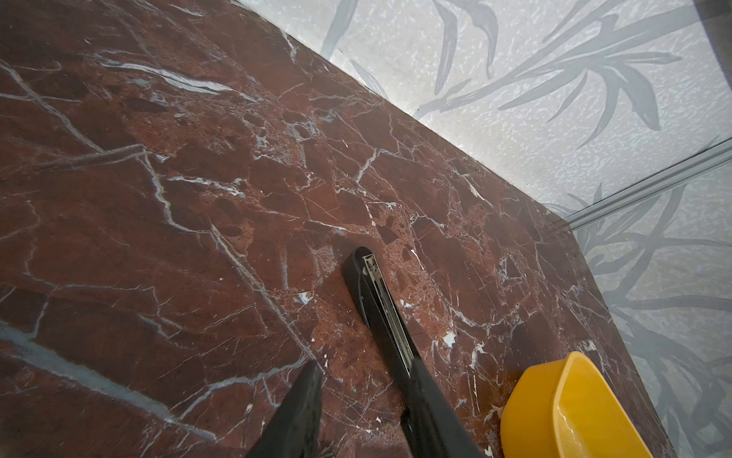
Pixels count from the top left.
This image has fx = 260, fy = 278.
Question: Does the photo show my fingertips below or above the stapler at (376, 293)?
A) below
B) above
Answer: A) below

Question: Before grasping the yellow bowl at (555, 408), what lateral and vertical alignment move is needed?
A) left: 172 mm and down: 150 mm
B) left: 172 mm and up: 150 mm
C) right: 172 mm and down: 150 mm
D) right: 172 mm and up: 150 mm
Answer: C) right: 172 mm and down: 150 mm

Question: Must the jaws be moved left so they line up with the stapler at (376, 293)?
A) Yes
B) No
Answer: B) No

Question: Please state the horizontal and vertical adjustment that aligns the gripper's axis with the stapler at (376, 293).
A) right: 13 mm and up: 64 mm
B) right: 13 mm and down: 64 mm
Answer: B) right: 13 mm and down: 64 mm

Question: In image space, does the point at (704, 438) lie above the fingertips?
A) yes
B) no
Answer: B) no

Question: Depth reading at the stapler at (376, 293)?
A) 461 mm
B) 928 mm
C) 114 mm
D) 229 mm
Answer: D) 229 mm

